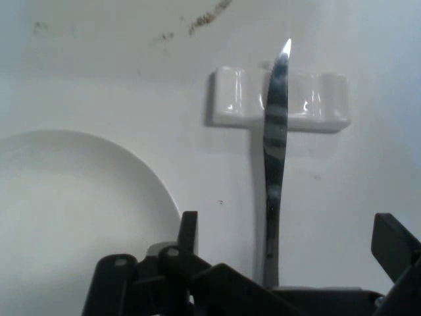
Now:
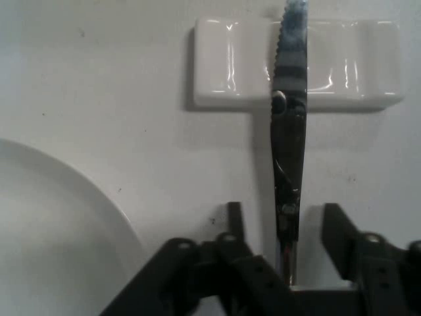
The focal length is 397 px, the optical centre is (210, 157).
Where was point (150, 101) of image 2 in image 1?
[182, 119]
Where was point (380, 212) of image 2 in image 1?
[336, 202]
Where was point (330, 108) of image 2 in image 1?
[303, 130]
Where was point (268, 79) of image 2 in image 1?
[263, 108]
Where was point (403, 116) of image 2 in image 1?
[352, 137]
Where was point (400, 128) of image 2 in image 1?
[350, 145]
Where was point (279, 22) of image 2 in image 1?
[270, 71]
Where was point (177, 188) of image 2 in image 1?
[198, 178]
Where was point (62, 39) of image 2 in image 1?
[125, 75]
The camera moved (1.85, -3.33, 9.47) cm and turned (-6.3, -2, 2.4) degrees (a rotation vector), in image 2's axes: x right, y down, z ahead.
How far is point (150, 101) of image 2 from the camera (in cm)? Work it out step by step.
In image 1: (182, 119)
Lens distortion: small
Without the rotation = (182, 119) rotated by (6.3, 2, -2.4) degrees = (193, 75)
Parallax in x = 193 − 150 = 43 px
Pixels from centre = 193 − 210 = -17 px
Depth = (focal length × move right − pixels from centre × move ahead) ÷ parallax = (397 × 1.85 − (-17) × 9.47) ÷ 43 = (734.45 − (-160.99)) ÷ 43 = 895.44 ÷ 43 = 20.8 cm
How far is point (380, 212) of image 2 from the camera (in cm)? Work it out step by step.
In image 1: (336, 202)
Lens distortion: small
Without the rotation = (336, 202) rotated by (6.3, 2, -2.4) degrees = (352, 153)
Parallax in y = 153 − 212 = -59 px
Pixels from centre = 153 − 157 = -4 px
Depth = (focal length × move down − pixels from centre × move ahead) ÷ parallax = (397 × (-3.33) − (-4) × 9.47) ÷ (-59) = (-1322.01 − (-37.88)) ÷ (-59) = -1284.13 ÷ (-59) = 21.8 cm
